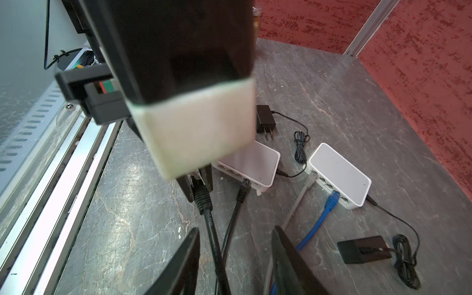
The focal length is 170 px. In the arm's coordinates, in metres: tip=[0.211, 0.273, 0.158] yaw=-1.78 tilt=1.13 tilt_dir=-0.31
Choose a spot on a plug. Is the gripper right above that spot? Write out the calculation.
Plug: pixel (266, 122)
Going straight down, the gripper lands at: (206, 260)
Error right in the image ≈ 0.093 m
Error up in the image ≈ 0.209 m
Image right, in the arm's axes = (cos(yaw), sin(yaw)) = (cos(-1.78), sin(-1.78)) = (-0.208, -0.978)
Image up, in the arm's axes = (-sin(yaw), cos(yaw)) = (0.978, -0.208)
Move = error right × image right + error up × image up = 0.093 × (-0.208, -0.978) + 0.209 × (0.978, -0.208) = (0.185, -0.134) m
Target = tip + move = (0.211, 0.273) + (0.185, -0.134) = (0.396, 0.139) m
Length of the move = √(0.185² + (-0.134)²) = 0.228 m
Lined up (within 0.02 m)? 0.228 ≥ 0.02, so no
